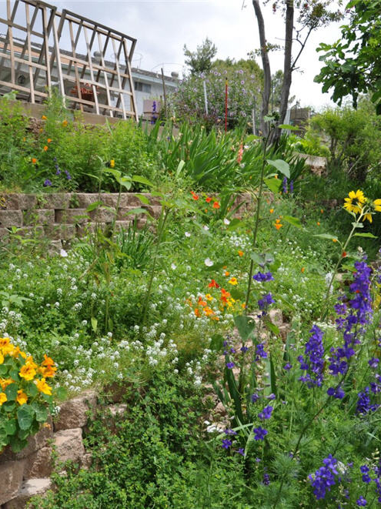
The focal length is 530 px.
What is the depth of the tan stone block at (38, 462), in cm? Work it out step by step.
Endpoints: (43, 446), (43, 477)
Actual span ≈ 13.5 cm
Span in pixels = 477 - 446 = 31 px
Distance = focal length · actual span / span in pixels = 530 · 13.5 / 31 = 230.8 cm
